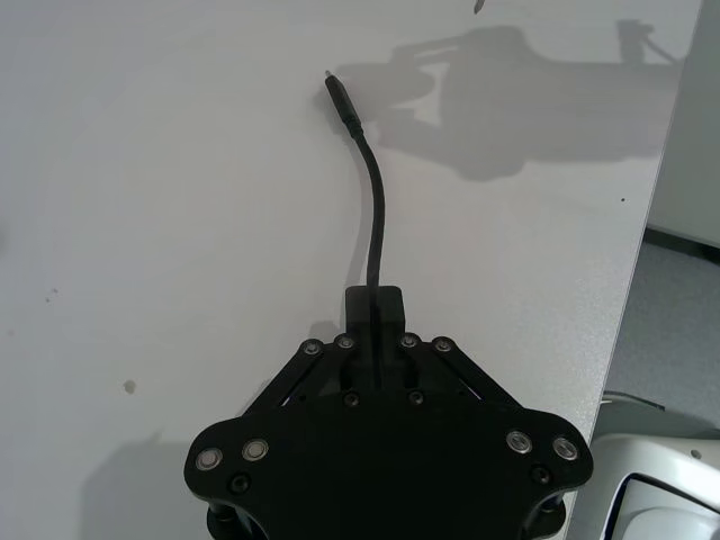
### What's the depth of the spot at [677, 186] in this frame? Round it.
74 cm

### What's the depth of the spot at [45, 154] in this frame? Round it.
22 cm

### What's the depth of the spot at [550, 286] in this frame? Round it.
20 cm

